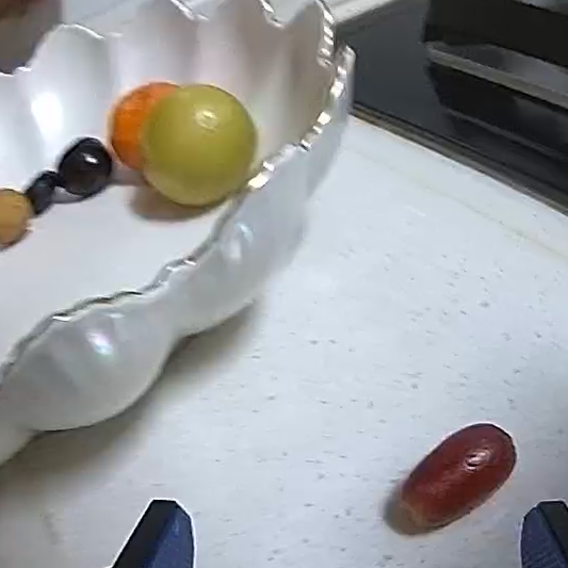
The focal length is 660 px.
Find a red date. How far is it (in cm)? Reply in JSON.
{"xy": [472, 464], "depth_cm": 15.6}
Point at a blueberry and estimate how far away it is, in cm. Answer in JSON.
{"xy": [87, 165], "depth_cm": 27.8}
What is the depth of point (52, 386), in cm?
14.1
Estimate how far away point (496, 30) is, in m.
0.274
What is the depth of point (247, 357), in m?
0.212
